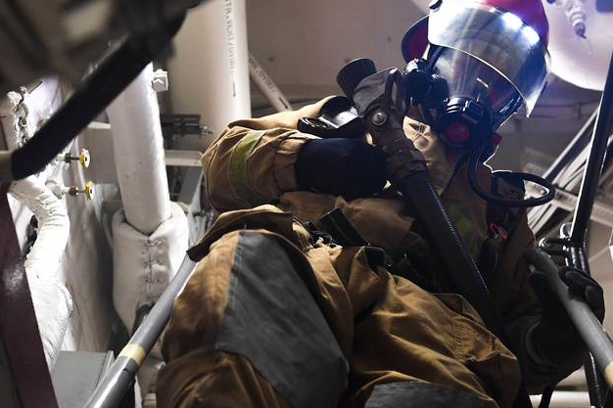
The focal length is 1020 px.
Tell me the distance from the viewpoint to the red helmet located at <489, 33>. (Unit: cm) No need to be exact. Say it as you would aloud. Two hundred thirty-seven centimetres
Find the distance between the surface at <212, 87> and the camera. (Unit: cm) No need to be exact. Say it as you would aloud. Three hundred fifteen centimetres
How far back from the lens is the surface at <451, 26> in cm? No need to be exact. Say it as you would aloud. Two hundred thirty-nine centimetres
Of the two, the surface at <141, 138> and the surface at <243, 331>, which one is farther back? The surface at <141, 138>
